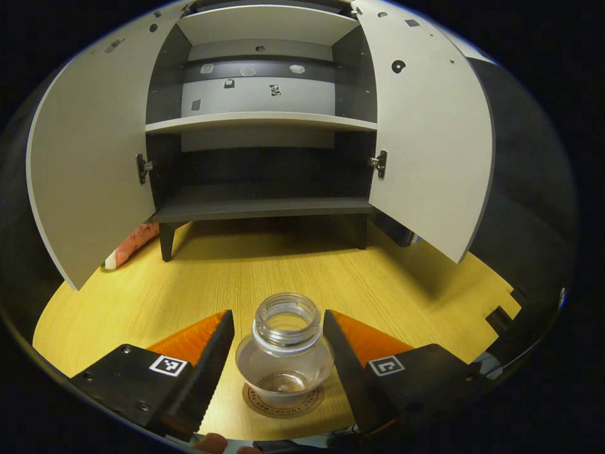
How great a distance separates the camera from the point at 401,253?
44.9cm

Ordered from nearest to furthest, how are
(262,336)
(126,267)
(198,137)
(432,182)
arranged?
1. (262,336)
2. (432,182)
3. (126,267)
4. (198,137)

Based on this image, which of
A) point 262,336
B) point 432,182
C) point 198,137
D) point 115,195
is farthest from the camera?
point 198,137

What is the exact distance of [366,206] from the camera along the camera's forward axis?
1.252 ft

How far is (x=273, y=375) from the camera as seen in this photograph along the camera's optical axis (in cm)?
8.9

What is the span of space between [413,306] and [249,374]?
0.310 meters

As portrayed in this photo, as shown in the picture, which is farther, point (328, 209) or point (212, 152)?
point (212, 152)

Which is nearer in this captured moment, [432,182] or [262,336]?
[262,336]

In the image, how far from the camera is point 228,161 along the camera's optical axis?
0.507m

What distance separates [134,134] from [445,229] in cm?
47.6

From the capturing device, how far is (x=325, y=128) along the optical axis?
0.453 metres

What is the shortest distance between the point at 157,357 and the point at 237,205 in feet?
1.052

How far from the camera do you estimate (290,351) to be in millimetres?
93

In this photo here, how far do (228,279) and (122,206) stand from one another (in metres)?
0.228

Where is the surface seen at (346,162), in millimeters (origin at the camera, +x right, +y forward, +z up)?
(117, 492, 189)

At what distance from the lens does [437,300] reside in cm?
30.3

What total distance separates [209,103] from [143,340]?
666mm

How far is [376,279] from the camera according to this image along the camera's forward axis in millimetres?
362

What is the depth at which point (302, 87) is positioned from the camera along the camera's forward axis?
0.480 metres

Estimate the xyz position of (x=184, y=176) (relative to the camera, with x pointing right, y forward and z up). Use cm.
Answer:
(-32.9, 48.2, 16.6)

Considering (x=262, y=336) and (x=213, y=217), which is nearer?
(x=262, y=336)

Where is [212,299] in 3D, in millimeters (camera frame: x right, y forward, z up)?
(-141, 280, -134)

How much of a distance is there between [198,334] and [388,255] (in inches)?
16.97
